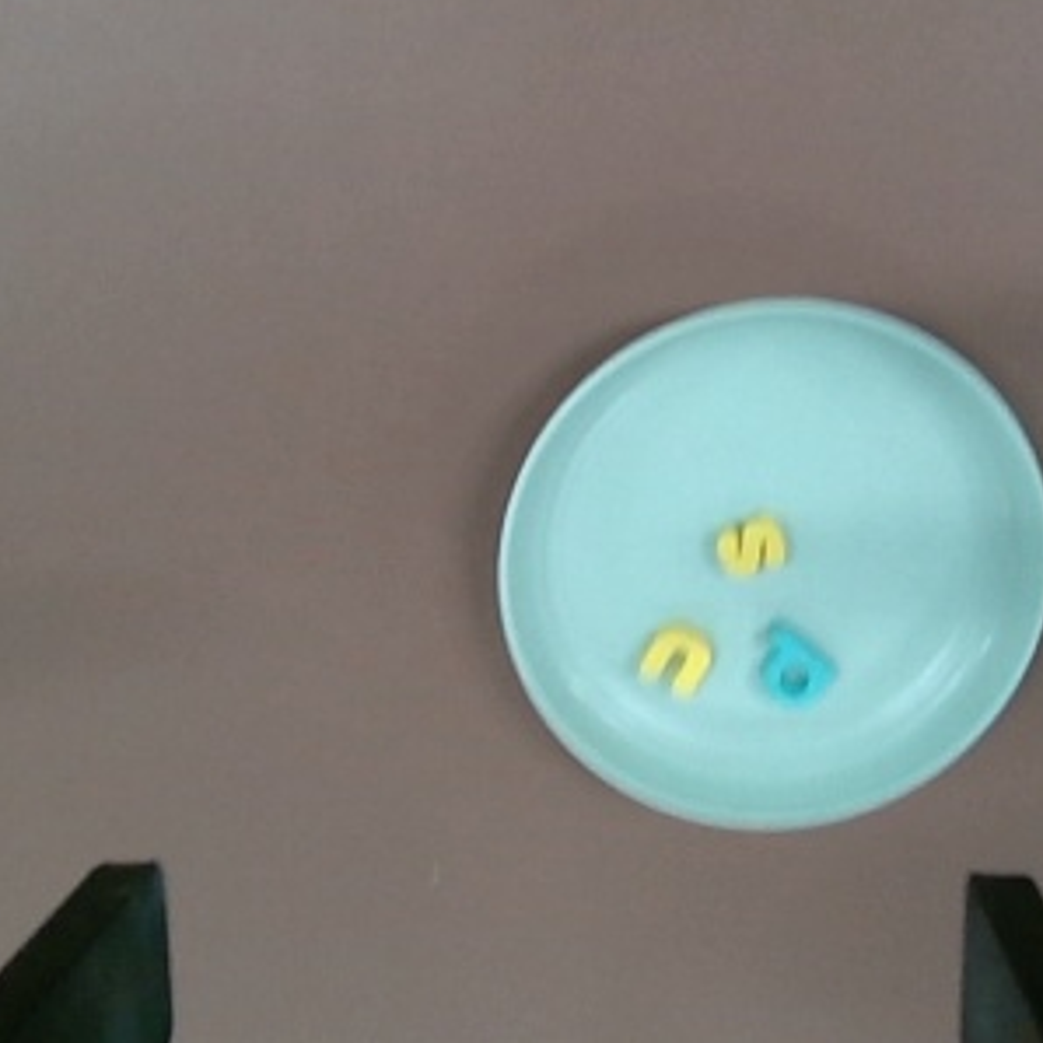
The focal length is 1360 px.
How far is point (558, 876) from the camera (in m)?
0.54
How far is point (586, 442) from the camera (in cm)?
48.2
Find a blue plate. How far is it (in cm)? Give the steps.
Position in the image: (824, 421)
Edges: (775, 302), (775, 827)
Apparent size = 827 - 302 = 525 px
Real size: about 19.9 cm
Distance from the camera = focal length * real size / apparent size = 1360 * 19.9 / 525 = 51.6 cm
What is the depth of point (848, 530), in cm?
50.0
